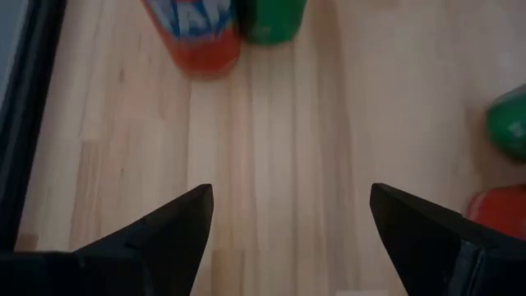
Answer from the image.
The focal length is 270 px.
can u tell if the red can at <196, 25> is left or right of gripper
For the red can at <196, 25>, it's left.
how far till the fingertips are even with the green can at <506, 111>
Estimated 12.1 cm.
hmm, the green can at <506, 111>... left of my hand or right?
Right, judging by the image.
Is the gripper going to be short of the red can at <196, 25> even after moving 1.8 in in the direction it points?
yep
